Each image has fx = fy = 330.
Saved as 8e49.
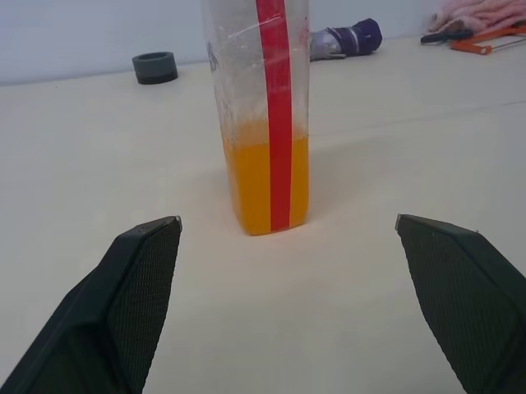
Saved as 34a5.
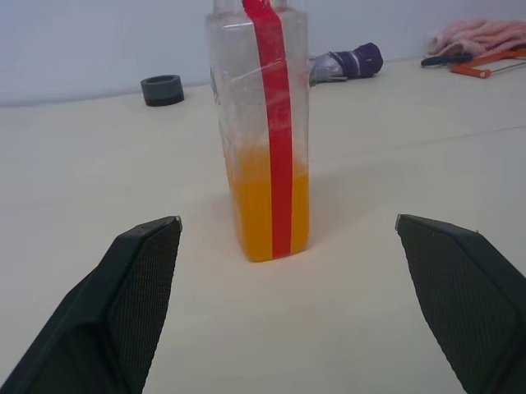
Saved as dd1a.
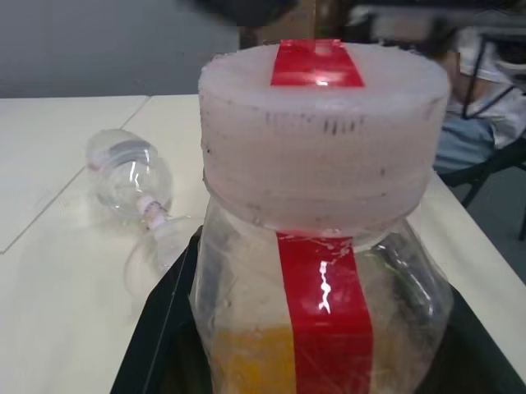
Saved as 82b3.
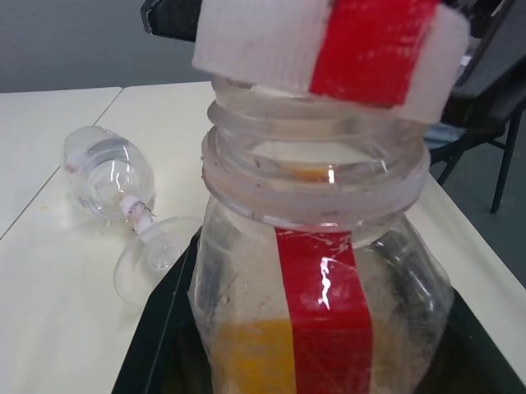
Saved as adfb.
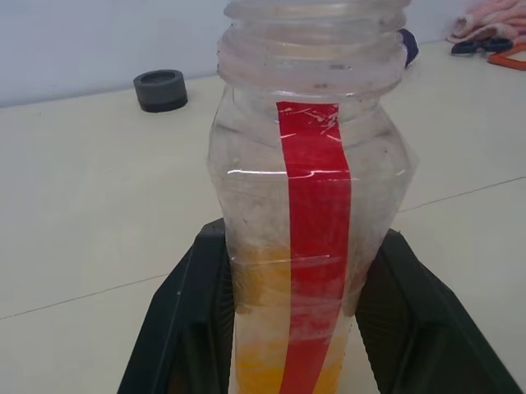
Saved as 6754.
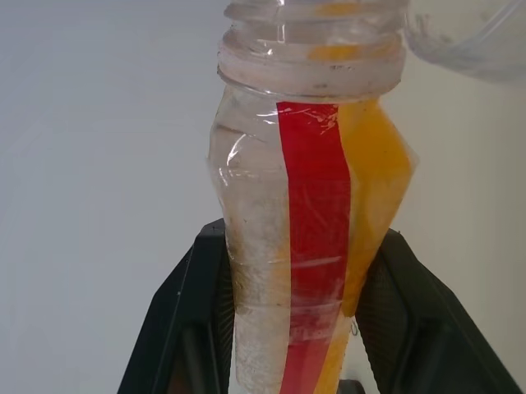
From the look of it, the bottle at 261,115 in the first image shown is 165 millimeters from the camera.
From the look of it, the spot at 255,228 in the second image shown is 192 millimeters from the camera.
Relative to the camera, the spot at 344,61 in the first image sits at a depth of 538 millimeters.
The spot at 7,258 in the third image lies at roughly 266 millimeters from the camera.
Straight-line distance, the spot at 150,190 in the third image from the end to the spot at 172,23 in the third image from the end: 251 millimeters.
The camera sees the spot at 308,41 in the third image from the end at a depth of 52 millimeters.
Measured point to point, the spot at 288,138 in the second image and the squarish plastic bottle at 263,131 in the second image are 14 millimeters apart.
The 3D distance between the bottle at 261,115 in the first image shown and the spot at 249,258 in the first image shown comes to 78 millimeters.
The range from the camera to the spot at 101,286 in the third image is 238 millimeters.
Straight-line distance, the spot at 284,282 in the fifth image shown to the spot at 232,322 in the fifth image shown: 18 millimeters.
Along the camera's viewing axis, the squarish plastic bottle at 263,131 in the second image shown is 167 millimeters out.
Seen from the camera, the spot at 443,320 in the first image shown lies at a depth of 78 millimeters.
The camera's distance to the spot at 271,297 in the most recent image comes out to 73 millimeters.
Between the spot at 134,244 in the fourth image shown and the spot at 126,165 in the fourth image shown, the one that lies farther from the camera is the spot at 126,165 in the fourth image shown.
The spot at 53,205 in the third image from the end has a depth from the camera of 306 millimeters.
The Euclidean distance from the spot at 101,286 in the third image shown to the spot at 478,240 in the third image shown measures 307 millimeters.
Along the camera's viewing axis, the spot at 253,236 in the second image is 195 millimeters out.
